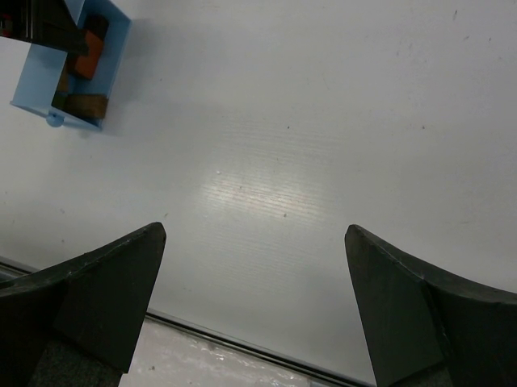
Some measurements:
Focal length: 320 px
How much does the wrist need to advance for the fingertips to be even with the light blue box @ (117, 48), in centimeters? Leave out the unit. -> 35
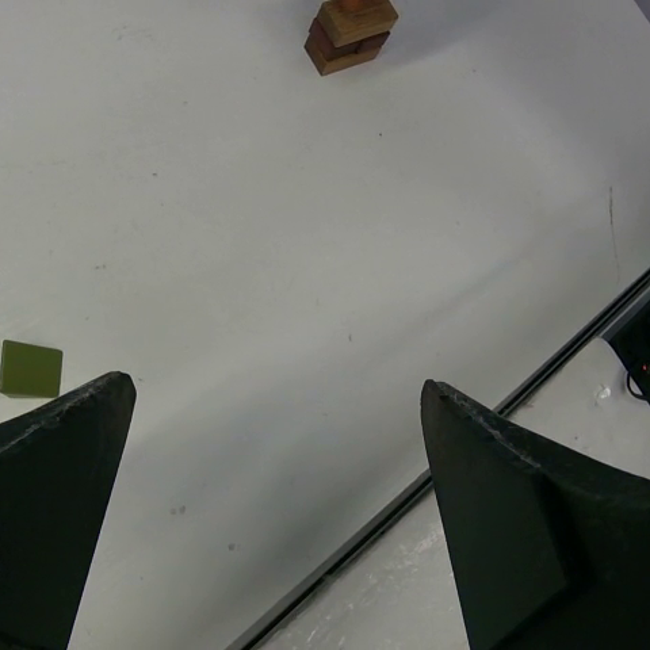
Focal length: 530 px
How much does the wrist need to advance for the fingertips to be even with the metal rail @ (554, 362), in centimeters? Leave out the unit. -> 18
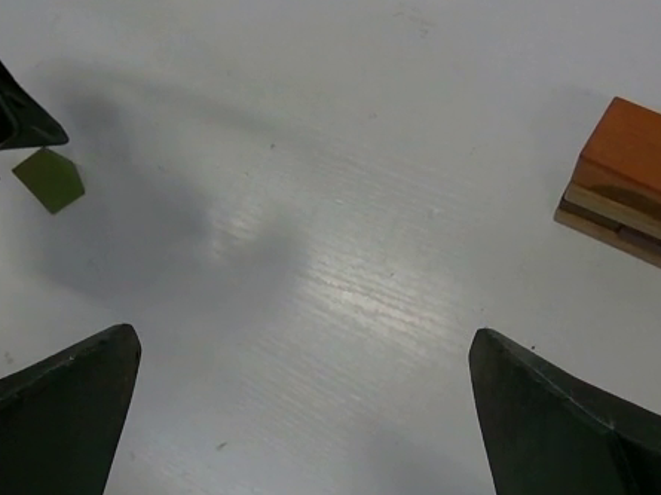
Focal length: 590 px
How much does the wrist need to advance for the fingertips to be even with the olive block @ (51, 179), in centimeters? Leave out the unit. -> 21
